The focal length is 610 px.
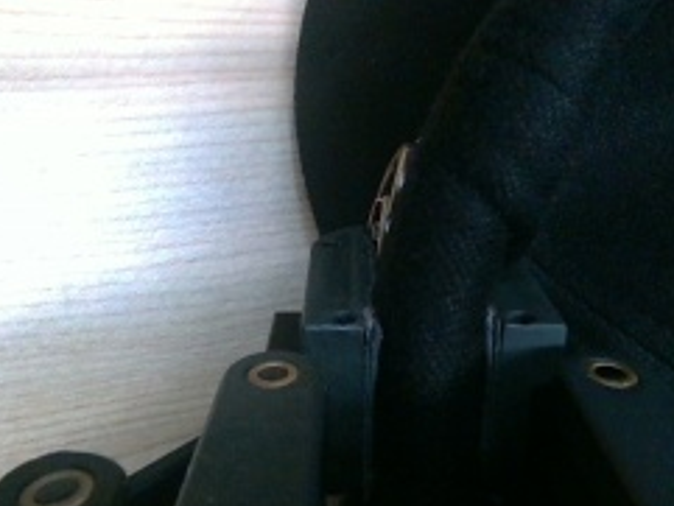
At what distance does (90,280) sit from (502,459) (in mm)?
83

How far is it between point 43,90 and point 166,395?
68 mm

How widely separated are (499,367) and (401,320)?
0.045 feet

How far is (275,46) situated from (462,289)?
0.086 meters

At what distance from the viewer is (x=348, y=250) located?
9.6 centimetres

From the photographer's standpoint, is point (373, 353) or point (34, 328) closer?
point (373, 353)

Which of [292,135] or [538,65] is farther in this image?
[292,135]

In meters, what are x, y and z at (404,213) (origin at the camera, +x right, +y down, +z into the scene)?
(0.009, -0.005, 0.081)

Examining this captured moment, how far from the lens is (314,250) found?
0.097m

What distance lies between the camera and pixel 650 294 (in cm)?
12.4

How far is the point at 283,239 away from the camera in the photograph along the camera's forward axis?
5.10 inches

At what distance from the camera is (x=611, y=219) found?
0.128m

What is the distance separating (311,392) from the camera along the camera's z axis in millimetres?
69

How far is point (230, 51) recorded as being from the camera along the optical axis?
138mm

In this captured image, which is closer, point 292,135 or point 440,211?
point 440,211

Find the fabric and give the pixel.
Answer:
(434,331)

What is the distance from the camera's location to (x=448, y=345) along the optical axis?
77 millimetres

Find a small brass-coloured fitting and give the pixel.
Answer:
[395,188]

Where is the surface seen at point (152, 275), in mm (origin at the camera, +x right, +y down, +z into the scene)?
(-37, 5, 122)
